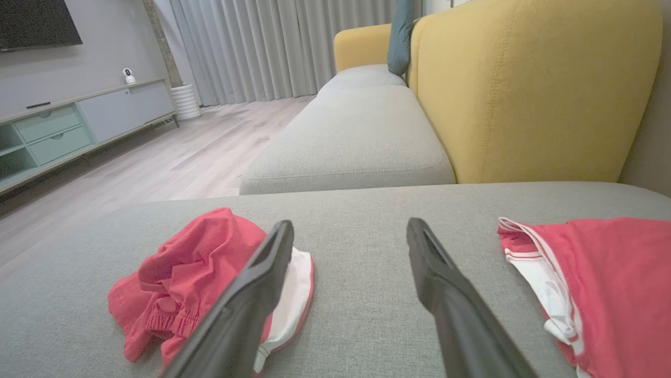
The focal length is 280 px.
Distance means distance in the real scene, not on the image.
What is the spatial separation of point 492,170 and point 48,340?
29.01 inches

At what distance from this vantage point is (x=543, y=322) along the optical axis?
0.232 meters

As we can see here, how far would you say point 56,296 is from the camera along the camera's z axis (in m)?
0.361

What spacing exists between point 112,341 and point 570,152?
76.4 centimetres

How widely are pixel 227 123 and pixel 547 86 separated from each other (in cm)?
288.4

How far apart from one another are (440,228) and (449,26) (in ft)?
2.369

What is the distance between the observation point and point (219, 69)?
3.843 m

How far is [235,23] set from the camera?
11.688 ft

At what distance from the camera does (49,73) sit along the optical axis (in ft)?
7.149

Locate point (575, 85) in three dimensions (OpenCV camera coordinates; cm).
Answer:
(41.6, -18.0, 47.0)

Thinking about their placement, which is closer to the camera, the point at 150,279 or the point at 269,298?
the point at 269,298

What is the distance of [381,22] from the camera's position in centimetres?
336.6

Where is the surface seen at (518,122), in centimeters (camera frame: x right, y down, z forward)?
(34.3, -12.5, 51.7)

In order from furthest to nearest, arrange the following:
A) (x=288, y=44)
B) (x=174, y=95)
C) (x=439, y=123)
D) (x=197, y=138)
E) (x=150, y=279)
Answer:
(x=288, y=44) > (x=174, y=95) > (x=197, y=138) > (x=439, y=123) > (x=150, y=279)

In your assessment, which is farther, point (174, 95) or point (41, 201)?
point (174, 95)

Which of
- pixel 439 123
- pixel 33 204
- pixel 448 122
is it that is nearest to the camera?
pixel 448 122

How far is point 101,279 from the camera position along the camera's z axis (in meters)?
0.378

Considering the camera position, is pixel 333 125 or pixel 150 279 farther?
pixel 333 125

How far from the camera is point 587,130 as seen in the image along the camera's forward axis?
0.499m

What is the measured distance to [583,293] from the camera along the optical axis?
0.218m

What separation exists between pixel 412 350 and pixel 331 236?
0.180 m

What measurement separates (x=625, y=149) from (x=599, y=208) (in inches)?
10.26

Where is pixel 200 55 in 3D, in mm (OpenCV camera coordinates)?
(-1762, -1744, 3801)
